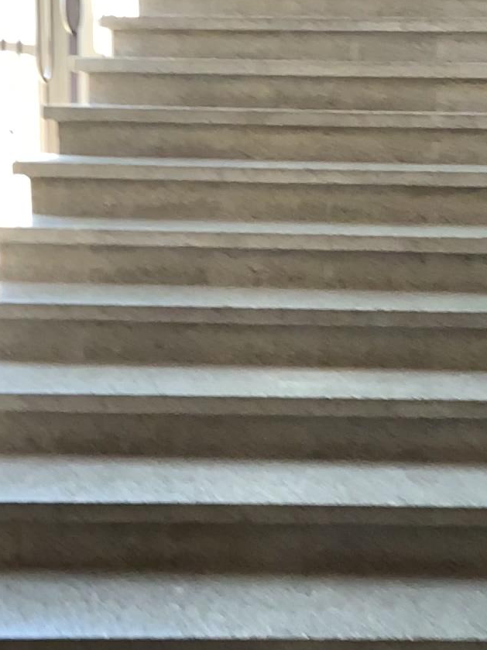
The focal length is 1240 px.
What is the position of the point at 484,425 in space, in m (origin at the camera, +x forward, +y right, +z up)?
(2.90, 0.57, -0.24)

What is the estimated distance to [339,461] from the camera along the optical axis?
2.81 metres

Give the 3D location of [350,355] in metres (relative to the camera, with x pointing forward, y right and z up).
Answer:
(3.14, 0.27, -0.08)

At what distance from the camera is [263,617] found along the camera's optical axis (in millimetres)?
2384

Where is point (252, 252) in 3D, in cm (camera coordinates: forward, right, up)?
(353, 3, 21)

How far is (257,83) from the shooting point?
4327 millimetres

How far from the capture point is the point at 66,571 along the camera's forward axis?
102 inches

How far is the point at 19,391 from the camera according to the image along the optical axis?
307 cm

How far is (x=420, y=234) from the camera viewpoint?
352cm

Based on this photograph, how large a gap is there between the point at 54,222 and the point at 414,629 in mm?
1847

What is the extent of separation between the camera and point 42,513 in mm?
2643

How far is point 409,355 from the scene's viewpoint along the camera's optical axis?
3133mm

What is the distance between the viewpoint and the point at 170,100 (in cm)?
428
